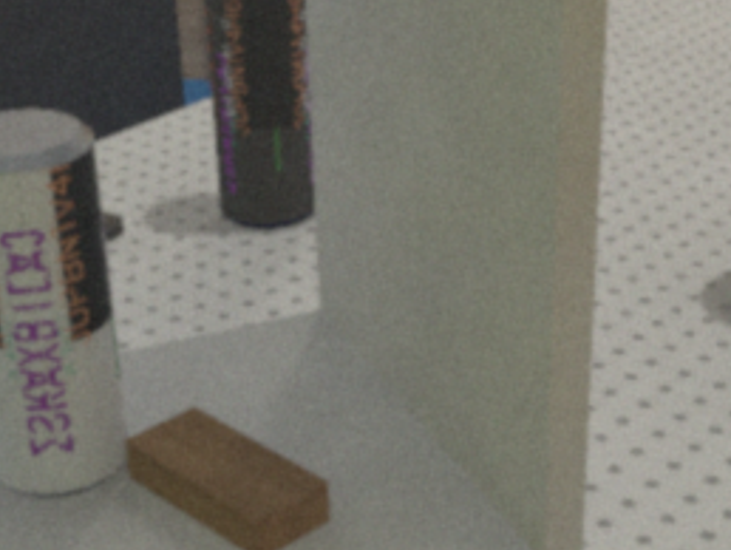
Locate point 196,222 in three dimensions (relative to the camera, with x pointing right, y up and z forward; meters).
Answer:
(-0.090, 0.028, 0.814)

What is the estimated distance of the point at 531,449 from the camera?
507 millimetres

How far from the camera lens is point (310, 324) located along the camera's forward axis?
674 millimetres

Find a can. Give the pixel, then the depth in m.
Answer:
[259,89], 0.765 m

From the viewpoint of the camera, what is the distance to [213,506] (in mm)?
528

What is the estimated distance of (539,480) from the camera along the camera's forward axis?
50.6 centimetres

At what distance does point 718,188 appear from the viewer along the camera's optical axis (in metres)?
0.834

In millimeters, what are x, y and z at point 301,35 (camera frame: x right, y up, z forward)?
(-32, 119, 766)

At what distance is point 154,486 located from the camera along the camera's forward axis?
1.821ft

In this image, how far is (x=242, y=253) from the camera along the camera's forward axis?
2.549 feet

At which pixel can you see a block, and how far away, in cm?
(228, 483), 53.2 cm

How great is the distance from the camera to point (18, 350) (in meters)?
0.525
